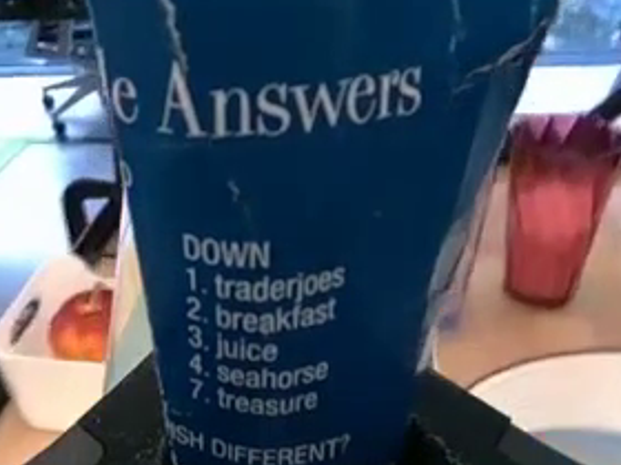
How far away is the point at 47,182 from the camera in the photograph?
2.704 m

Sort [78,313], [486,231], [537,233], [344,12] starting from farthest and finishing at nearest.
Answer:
[486,231] > [537,233] > [78,313] > [344,12]

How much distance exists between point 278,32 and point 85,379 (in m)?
0.513

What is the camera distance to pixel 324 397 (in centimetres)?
6.6

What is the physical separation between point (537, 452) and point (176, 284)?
0.125ft

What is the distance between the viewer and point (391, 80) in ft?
0.172

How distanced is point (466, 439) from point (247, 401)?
0.076 feet

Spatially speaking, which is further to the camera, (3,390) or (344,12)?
(3,390)

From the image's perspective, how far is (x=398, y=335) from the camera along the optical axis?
0.067m

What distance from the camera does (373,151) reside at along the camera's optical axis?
55 mm

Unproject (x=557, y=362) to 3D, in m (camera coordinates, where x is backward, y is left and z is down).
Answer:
(-0.621, -0.197, 0.106)

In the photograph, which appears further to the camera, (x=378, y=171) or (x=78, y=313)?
(x=78, y=313)

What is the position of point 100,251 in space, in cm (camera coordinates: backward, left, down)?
(-77.1, 23.3, 2.1)

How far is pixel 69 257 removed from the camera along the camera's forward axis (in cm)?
61.6

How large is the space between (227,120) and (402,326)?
0.026 metres

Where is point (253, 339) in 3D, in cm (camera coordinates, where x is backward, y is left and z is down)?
(-6.2, 0.5, 0.9)

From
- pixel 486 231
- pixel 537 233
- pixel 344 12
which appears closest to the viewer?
pixel 344 12

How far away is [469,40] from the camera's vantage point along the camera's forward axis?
5.4 centimetres

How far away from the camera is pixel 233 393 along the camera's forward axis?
65mm

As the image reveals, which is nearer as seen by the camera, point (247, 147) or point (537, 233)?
point (247, 147)

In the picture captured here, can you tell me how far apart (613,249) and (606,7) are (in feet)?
10.132

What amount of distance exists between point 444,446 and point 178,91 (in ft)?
0.142

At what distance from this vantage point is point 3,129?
123.72 inches
